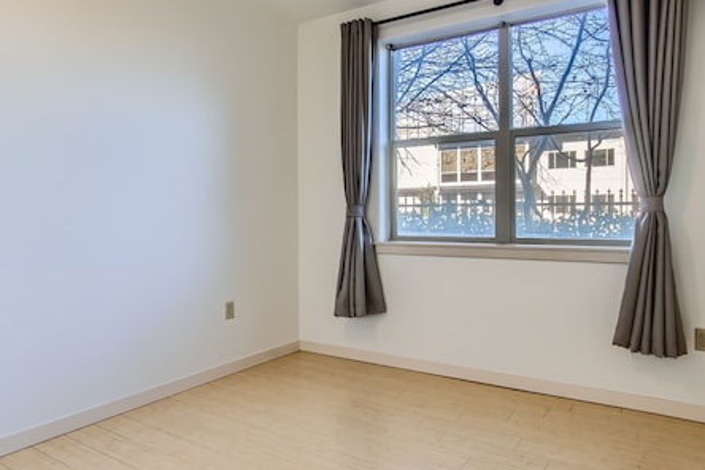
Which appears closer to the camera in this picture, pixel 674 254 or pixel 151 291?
pixel 674 254

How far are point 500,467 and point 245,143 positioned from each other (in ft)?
8.18

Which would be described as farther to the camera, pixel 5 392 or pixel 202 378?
pixel 202 378

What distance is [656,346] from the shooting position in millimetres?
2281

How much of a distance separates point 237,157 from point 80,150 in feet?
3.33

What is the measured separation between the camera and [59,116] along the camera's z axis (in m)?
2.45

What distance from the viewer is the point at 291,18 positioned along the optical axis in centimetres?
368

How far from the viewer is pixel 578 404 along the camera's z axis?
2.62 m

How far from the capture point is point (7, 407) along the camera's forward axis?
2.33 meters

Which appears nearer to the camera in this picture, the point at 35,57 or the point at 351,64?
the point at 35,57

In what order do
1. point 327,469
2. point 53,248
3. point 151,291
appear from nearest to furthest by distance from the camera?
point 327,469, point 53,248, point 151,291

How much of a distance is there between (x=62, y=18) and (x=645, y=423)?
343cm

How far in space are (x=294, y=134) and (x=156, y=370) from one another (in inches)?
73.7

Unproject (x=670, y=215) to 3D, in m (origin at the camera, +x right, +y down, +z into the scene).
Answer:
(1.60, -0.10, 2.36)

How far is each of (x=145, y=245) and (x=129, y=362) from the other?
63cm

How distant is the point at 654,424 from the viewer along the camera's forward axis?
2326 mm

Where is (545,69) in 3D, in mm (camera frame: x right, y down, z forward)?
(1150, -988, 2826)

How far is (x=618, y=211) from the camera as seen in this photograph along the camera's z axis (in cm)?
262

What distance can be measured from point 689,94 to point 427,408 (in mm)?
2078

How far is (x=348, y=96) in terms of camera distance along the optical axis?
3403 mm

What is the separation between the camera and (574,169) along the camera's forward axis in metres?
2.74

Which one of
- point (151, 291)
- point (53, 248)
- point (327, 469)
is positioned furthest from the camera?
point (151, 291)

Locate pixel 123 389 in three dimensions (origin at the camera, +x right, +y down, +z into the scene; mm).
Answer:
(-1202, 816, 2757)
